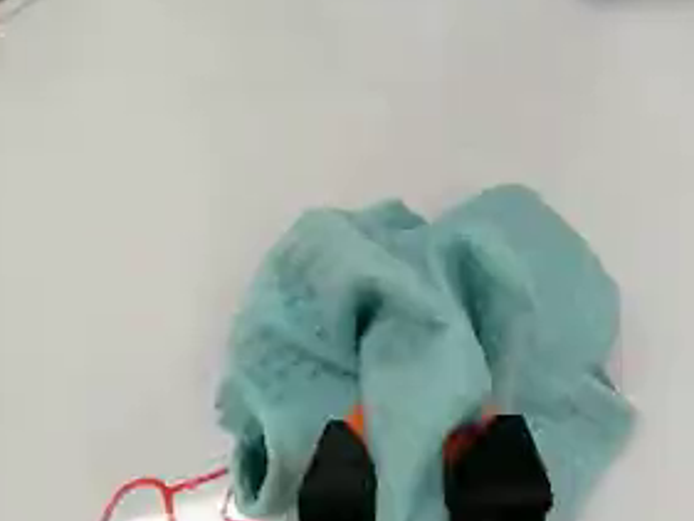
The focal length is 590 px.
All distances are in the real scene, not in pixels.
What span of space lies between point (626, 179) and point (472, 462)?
0.737ft

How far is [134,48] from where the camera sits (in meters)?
0.368

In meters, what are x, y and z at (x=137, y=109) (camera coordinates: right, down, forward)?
(-0.111, -0.080, 0.342)

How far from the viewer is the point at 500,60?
351mm

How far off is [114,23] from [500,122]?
9.28 inches

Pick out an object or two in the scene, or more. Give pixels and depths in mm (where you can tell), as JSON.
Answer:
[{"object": "white tabletop", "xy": [82, 253], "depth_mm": 294}, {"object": "green towel", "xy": [539, 302]}]

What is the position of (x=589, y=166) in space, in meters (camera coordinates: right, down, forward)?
(0.129, -0.050, 0.306)

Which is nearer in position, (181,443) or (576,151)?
(181,443)

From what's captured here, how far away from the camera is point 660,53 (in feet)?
1.138

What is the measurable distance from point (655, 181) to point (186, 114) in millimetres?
253

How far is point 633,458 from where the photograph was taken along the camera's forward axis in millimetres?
224

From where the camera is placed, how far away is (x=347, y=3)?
0.384 metres

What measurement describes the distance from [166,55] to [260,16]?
6.2 cm

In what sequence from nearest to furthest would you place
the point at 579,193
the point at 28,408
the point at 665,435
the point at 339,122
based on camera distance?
the point at 665,435 → the point at 28,408 → the point at 579,193 → the point at 339,122

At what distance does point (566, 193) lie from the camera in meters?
0.297

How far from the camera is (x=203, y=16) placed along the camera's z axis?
38.2 cm

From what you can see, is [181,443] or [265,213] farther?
[265,213]

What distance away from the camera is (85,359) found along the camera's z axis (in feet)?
0.870
